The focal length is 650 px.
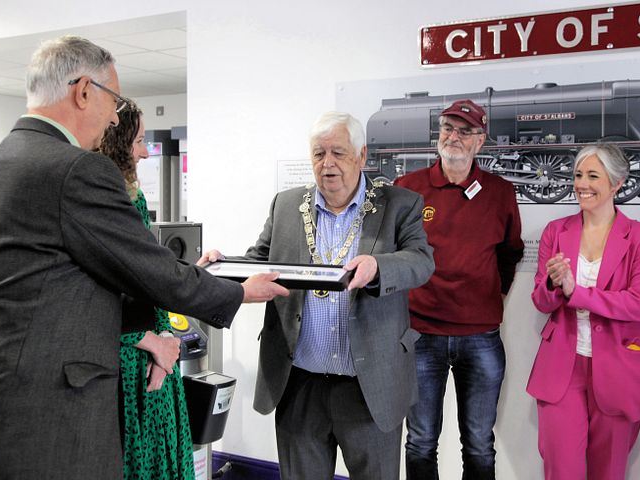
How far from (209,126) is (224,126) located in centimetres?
11

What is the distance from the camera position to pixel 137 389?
1.71m

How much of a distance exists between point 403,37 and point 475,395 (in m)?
1.73

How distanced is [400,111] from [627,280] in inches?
52.0

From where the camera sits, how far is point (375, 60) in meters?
3.27

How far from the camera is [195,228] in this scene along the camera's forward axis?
3.15 m

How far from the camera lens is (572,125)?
2.87 m

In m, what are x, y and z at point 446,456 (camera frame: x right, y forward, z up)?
(0.62, 3.19, -1.06)

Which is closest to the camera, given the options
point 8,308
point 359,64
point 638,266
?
point 8,308

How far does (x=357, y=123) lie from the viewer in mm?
2108

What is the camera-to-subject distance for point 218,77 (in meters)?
3.66

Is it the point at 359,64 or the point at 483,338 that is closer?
the point at 483,338

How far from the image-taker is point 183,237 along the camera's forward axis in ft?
10.0

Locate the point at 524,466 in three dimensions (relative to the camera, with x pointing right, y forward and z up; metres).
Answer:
(0.95, 3.04, -1.06)

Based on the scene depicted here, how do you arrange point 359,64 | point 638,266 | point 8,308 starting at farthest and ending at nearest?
1. point 359,64
2. point 638,266
3. point 8,308

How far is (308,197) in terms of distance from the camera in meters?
2.17

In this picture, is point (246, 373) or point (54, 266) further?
point (246, 373)

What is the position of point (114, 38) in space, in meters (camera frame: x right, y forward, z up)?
(-1.69, 5.40, 1.66)

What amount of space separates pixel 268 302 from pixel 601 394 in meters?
1.31

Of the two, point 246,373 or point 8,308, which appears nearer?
point 8,308

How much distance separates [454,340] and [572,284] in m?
0.50

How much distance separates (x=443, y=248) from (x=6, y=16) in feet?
11.6

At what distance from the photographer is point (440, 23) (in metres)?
3.10
